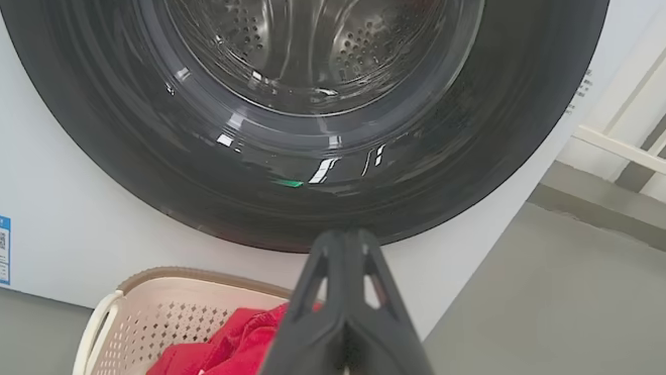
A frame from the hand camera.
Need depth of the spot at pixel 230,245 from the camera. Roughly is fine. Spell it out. Fifty-seven centimetres
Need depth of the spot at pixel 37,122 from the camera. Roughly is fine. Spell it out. Forty-seven centimetres
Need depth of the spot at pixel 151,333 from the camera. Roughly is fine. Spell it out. Fifty-six centimetres
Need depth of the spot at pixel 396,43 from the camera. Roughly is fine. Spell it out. Forty-eight centimetres
